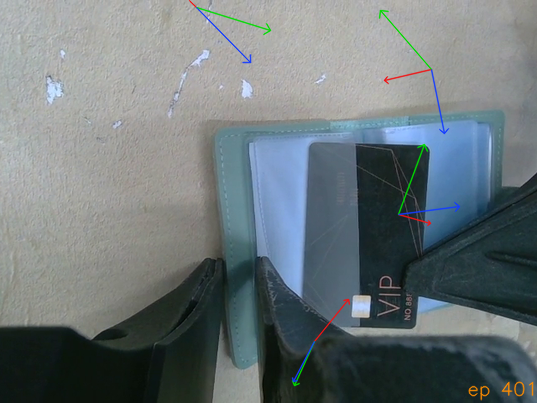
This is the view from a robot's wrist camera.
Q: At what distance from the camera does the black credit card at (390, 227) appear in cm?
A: 16.7 cm
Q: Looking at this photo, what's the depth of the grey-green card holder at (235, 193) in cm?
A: 14.7 cm
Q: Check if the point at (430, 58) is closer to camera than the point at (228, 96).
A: no
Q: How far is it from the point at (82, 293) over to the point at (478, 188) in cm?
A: 19.3 cm
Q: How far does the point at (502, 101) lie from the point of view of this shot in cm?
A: 21.9 cm
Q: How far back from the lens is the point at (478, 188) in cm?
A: 19.1 cm
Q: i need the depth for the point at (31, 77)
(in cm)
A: 11.6 cm
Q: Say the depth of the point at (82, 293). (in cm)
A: 13.1 cm
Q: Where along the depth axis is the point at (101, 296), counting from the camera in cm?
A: 13.4 cm
